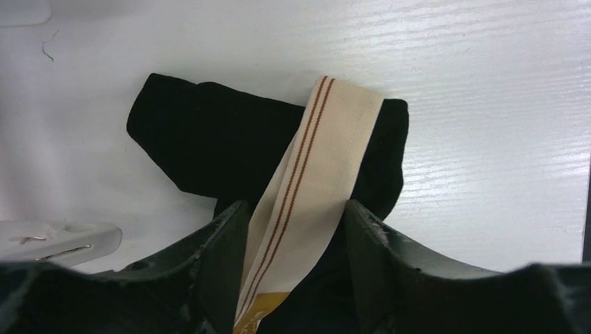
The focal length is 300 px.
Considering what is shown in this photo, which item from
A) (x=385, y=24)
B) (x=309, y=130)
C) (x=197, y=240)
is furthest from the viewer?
(x=385, y=24)

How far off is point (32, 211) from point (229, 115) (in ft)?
0.49

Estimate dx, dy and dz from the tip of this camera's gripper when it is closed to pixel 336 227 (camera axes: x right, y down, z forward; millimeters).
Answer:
(20, 11, 1)

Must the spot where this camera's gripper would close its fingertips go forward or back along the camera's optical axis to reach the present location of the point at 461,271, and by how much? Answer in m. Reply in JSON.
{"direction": "back", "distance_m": 0.089}

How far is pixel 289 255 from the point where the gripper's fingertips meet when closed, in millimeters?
26

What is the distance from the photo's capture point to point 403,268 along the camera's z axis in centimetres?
6.6

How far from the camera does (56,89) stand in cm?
17.7

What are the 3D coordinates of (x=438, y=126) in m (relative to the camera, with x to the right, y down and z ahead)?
(0.079, -0.023, 0.172)

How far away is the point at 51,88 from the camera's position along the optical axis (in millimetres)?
177

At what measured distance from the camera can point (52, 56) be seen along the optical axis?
173 mm

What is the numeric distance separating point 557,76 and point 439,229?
10.7 cm

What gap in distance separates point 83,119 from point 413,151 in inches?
7.78

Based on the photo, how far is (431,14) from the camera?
16.0 cm

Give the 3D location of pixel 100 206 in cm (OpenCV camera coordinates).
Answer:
(-12.8, 2.5, 19.1)

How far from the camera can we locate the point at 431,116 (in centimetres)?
17.1

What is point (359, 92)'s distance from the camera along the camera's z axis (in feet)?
0.46

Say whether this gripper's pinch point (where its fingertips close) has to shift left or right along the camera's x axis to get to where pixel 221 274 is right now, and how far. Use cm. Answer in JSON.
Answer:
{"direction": "left", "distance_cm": 2.1}

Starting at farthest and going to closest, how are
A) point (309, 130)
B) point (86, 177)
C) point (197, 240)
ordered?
point (86, 177) → point (309, 130) → point (197, 240)

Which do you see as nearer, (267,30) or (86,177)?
(267,30)

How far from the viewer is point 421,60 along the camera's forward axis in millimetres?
165

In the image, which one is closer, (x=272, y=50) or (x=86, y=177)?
(x=272, y=50)

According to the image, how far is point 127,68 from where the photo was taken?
173mm

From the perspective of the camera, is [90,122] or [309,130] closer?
[309,130]

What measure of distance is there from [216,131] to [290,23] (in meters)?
0.07

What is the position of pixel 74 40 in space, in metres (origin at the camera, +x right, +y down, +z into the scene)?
(-0.129, -0.073, 0.171)

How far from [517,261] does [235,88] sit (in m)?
0.20

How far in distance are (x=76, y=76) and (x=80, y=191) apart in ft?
0.23
